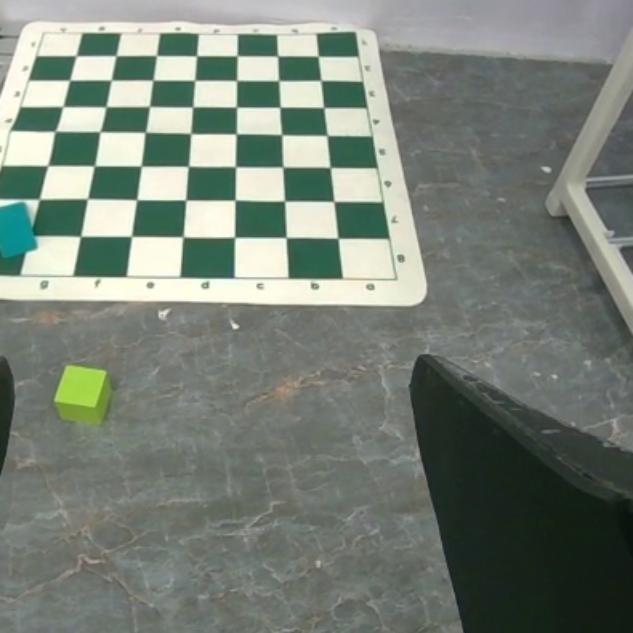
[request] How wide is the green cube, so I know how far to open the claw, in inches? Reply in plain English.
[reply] roughly 1.2 inches
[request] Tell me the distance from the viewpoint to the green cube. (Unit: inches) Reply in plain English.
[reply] I'd estimate 15.8 inches.
